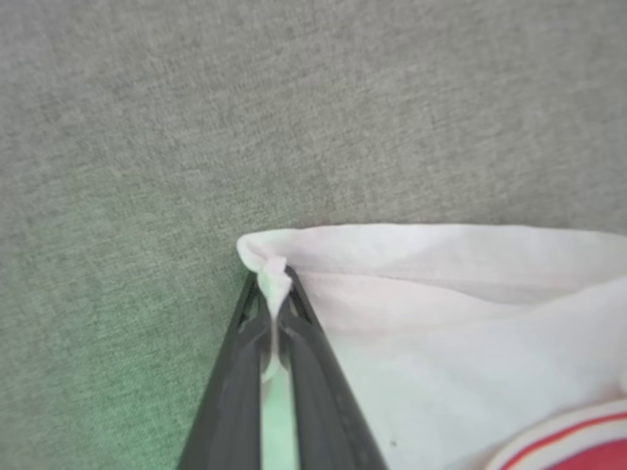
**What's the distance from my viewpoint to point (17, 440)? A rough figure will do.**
9 centimetres

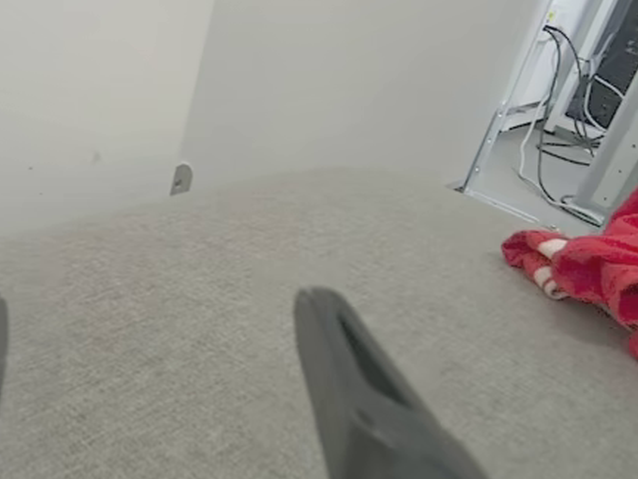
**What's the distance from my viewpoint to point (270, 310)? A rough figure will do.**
30 centimetres

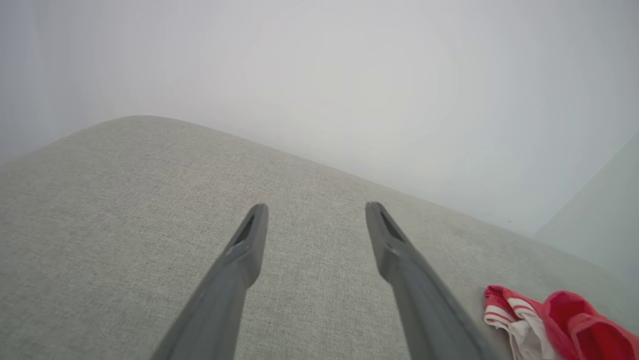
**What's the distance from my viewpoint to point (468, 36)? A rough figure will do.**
46 centimetres

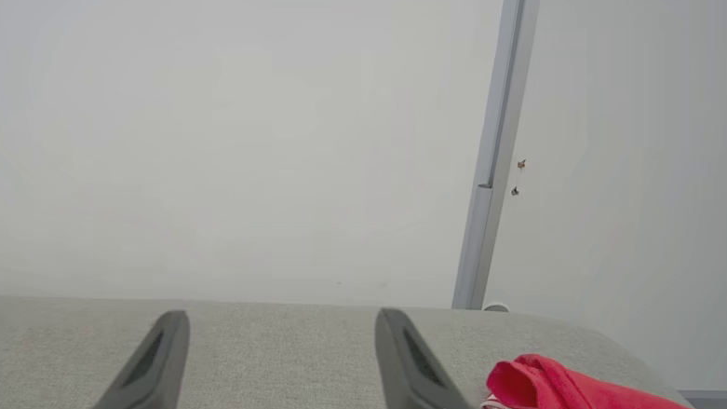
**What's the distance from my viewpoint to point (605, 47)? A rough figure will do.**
67 centimetres

